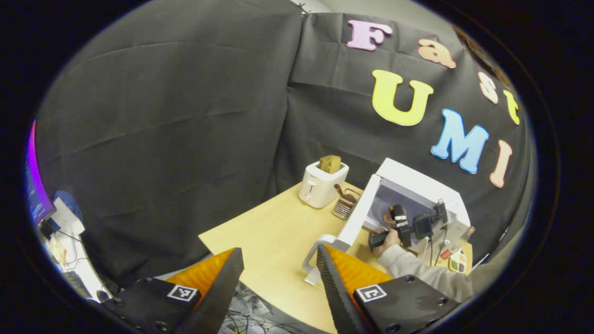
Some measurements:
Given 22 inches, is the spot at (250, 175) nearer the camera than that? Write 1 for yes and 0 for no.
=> 0
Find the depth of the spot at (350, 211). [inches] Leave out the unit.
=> 25.9
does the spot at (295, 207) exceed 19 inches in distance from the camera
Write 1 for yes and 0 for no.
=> 1
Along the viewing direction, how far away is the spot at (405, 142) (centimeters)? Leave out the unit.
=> 82.3
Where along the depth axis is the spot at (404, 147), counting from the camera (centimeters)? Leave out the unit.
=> 83.4
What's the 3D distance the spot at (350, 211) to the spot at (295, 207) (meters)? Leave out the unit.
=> 0.235
